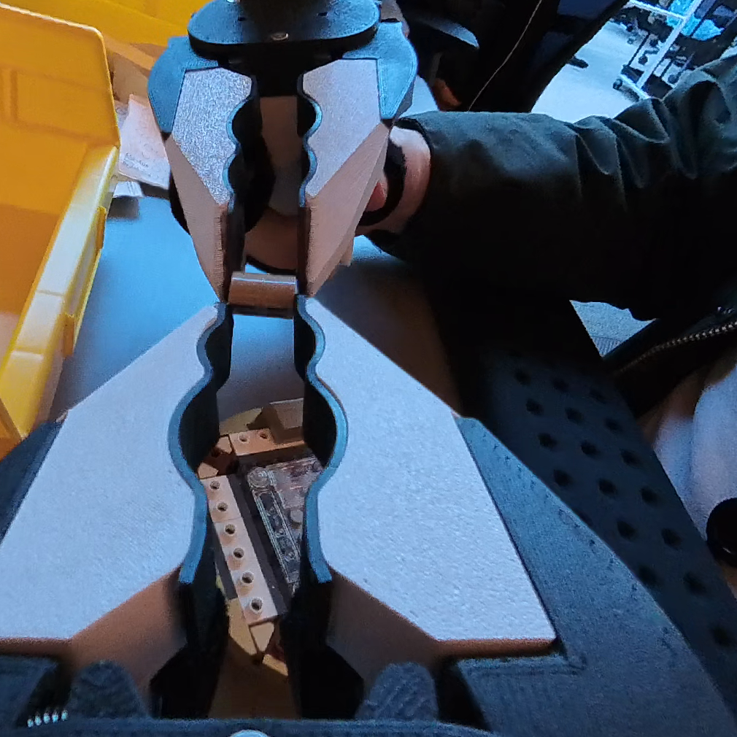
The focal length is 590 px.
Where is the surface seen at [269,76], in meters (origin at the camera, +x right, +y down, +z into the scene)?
(-0.039, -0.109, 0.213)

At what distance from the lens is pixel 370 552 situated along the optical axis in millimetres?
75

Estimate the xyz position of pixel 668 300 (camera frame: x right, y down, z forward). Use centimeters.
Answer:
(18.7, -4.5, 42.5)

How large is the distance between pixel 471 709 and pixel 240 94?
18.7 centimetres

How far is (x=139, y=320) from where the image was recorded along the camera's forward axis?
0.929 feet

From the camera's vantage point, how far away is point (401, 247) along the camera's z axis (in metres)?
0.368

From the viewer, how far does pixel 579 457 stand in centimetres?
30.5

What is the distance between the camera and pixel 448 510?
0.082 m

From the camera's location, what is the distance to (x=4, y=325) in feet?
0.808

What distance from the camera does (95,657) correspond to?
6.1 cm

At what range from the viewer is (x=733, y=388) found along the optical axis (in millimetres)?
342

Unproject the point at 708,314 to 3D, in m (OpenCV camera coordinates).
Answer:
(0.184, -0.031, 0.371)

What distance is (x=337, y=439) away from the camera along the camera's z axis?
93 millimetres
